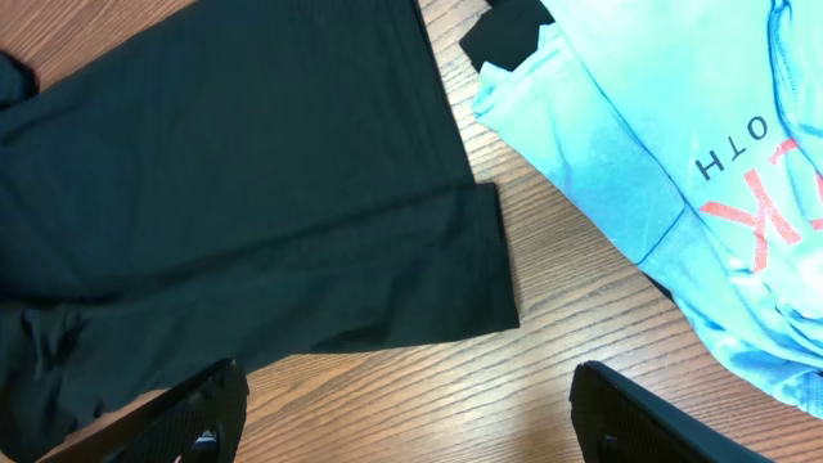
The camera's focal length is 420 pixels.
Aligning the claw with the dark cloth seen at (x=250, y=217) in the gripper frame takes 5.4 inches left and 2.7 inches down.
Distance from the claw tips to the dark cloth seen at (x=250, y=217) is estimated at 11.8 inches.
